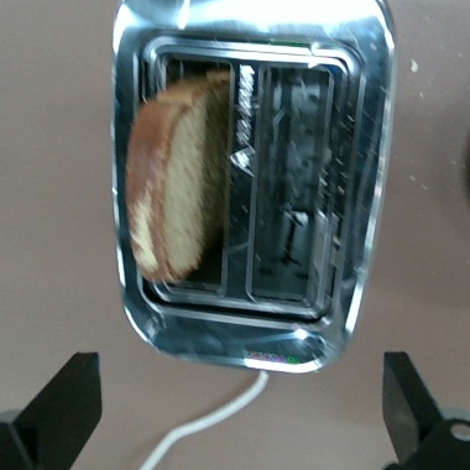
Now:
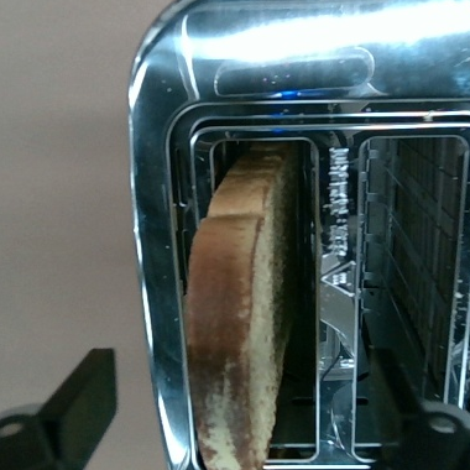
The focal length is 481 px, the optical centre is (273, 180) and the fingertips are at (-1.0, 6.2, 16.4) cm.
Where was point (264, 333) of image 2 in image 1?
[186, 186]
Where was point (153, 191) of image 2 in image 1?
[125, 86]
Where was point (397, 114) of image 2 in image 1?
[289, 50]
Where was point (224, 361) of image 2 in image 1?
[146, 180]
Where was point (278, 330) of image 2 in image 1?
[209, 207]
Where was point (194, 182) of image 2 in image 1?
[153, 85]
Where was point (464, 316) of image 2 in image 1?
[328, 199]
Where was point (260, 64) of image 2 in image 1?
[199, 7]
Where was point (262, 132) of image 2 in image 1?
[200, 54]
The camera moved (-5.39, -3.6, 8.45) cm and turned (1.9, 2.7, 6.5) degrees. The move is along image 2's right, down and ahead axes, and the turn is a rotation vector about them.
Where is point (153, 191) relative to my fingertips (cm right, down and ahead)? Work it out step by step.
Same point in image 1: (125, 86)
Lens distortion: small
With the camera's turn undone = (125, 86) rotated by (-1.9, -2.7, -6.5) degrees = (92, 120)
Parallax in y = 120 - 191 = -71 px
Pixels from centre = 120 - 180 = -60 px
Depth = (focal length * move down - pixels from centre * move ahead) / parallax = (481 * (-3.6) - (-60) * 8.45) / (-71) = (-1731.6 - (-507)) / (-71) = -1224.6 / (-71) = 17.2 cm
Right of the camera = (x - centre x) * depth / focal length = (153 - 273) * 17.2 / 481 = -4.3 cm
Down from the camera = (y - centre y) * depth / focal length = (191 - 180) * 17.2 / 481 = 0.4 cm
From the fingertips = (right, down, depth) - fingertips = (-4.3, 0.4, 17.2) - (-1.0, 6.2, 16.4) = (-3.3, -5.8, 0.8) cm
Is that point where the fingertips would close? no
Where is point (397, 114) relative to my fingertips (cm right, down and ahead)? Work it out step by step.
Same point in image 1: (289, 50)
Lens distortion: small
With the camera's turn undone = (289, 50) rotated by (-1.9, -2.7, -6.5) degrees = (253, 67)
Parallax in x = 253 - 397 = -144 px
Pixels from centre = 253 - 273 = -20 px
Depth = (focal length * move right - pixels from centre * move ahead) / parallax = (481 * (-5.39) - (-20) * 8.45) / (-144) = (-2592.59 - (-169)) / (-144) = -2423.59 / (-144) = 16.8 cm
Right of the camera = (x - centre x) * depth / focal length = (397 - 273) * 16.8 / 481 = 4.3 cm
Down from the camera = (y - centre y) * depth / focal length = (114 - 180) * 16.8 / 481 = -2.3 cm
From the fingertips = (right, down, depth) - fingertips = (4.3, -2.3, 16.8) - (-1.0, 6.2, 16.4) = (5.3, -8.5, 0.4) cm
Is that point where the fingertips would close? no
